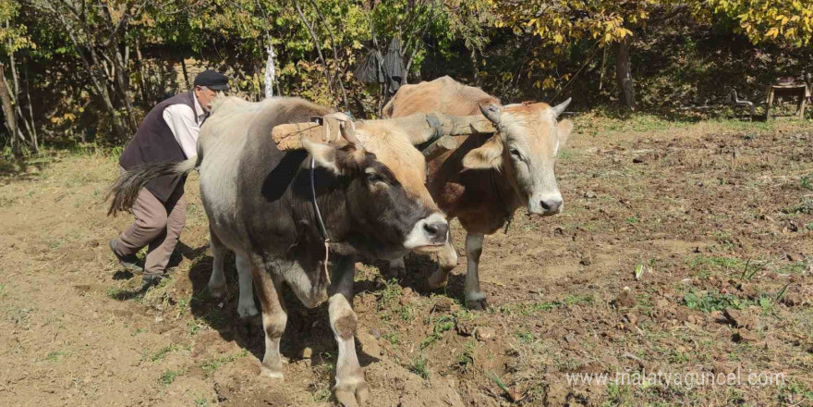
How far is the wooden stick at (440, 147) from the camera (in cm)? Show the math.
Edges: (423, 154), (456, 139)
Real size ~ 23.9 cm
Size in the image = sqrt((456 - 423)**2 + (154 - 139)**2) = 36 px
Focal length ~ 650 px
Distance from the camera = focal length * real size / size in the image = 650 * 23.9 / 36 = 431.5 cm
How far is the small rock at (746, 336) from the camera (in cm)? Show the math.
Edges: (731, 339), (757, 337)
Real size ~ 16.6 cm
Size in the image = sqrt((757 - 731)**2 + (339 - 337)**2) = 26 px
Distance from the camera = focal length * real size / size in the image = 650 * 16.6 / 26 = 415.0 cm
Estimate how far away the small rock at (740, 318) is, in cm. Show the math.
Edges: (722, 312), (756, 326)
Real size ~ 24.4 cm
Size in the image = sqrt((756 - 722)**2 + (326 - 312)**2) = 37 px
Distance from the camera = focal length * real size / size in the image = 650 * 24.4 / 37 = 428.6 cm
